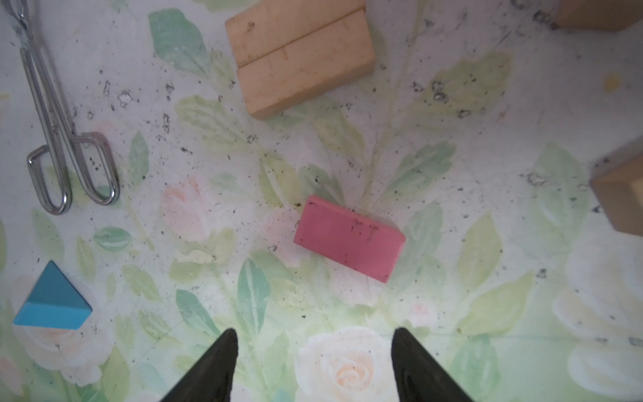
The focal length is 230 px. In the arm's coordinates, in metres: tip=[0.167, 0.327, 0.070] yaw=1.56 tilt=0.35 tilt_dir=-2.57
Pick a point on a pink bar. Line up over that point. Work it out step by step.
Pink bar: at (365, 245)
Spot straight below the gripper: (330, 276)
Gap right in the picture ≈ 0.022 m
Gap up in the picture ≈ 0.026 m
Picture right, in the arm's axes = (cos(yaw), sin(yaw)) = (cos(1.56), sin(1.56)) = (0.011, 1.000)
Picture up, in the arm's axes = (-sin(yaw), cos(yaw)) = (-1.000, 0.011)
Move = gap right × picture right + gap up × picture up = 0.022 × (0.011, 1.000) + 0.026 × (-1.000, 0.011) = (-0.026, 0.022) m
Goal = tip + move = (0.167, 0.327) + (-0.026, 0.022) = (0.141, 0.349) m
Distance to move = √((-0.026)² + 0.022²) = 0.034 m
Lined up before the move (within 0.02 m)? 0.034 ≥ 0.02, so no
